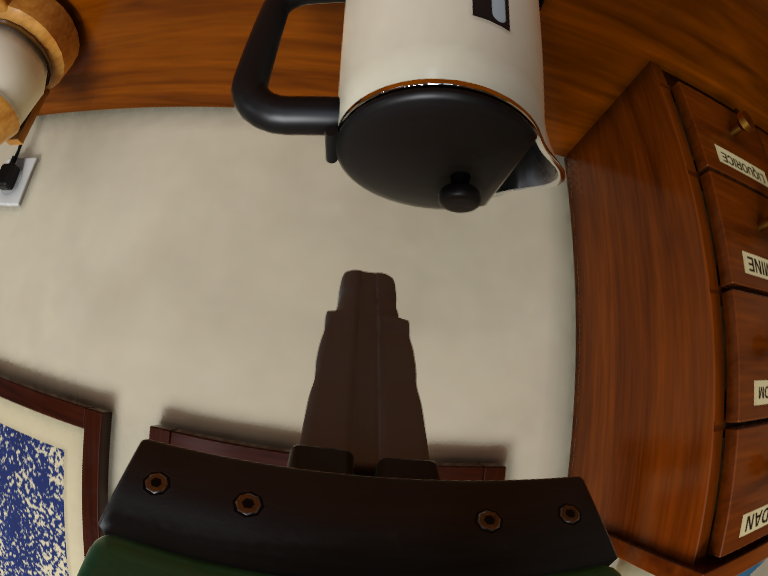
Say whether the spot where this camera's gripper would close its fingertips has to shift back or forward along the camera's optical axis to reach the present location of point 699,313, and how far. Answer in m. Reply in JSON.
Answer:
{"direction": "forward", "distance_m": 0.086}

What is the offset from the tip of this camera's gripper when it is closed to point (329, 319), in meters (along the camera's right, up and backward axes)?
(-0.010, -0.009, 0.044)

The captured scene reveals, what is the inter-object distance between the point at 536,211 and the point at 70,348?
2.056ft

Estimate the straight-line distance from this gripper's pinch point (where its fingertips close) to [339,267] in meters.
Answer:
0.281

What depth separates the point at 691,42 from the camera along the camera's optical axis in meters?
0.267

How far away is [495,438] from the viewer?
1.360ft

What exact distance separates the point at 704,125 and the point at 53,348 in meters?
0.775

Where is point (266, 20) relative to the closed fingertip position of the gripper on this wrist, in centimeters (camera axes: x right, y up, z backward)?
(-7.4, 18.5, -5.4)

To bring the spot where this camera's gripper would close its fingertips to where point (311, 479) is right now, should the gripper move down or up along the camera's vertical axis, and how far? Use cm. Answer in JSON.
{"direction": "down", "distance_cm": 3.0}

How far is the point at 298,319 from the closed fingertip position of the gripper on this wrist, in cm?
27.3

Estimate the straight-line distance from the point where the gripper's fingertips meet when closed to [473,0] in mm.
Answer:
164

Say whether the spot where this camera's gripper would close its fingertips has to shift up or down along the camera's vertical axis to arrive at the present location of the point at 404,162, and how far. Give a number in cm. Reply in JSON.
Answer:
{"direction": "up", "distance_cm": 6.9}

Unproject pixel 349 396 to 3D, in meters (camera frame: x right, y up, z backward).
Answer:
(-0.008, -0.026, -0.092)

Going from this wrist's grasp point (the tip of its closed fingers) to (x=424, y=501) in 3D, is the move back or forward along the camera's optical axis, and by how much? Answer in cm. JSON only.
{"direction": "back", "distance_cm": 11.2}

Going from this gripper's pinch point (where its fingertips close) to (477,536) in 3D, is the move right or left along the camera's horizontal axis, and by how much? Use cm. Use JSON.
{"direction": "right", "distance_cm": 2.1}

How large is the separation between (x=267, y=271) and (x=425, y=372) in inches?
8.22

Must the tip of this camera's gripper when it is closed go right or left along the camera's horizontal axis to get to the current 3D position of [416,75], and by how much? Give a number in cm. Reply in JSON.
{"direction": "right", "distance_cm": 2.2}

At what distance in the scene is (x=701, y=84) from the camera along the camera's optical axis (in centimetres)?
31.4

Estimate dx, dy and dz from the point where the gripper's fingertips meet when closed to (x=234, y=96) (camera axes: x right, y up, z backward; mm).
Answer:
(-83, 116, -40)

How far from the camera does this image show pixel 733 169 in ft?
0.873
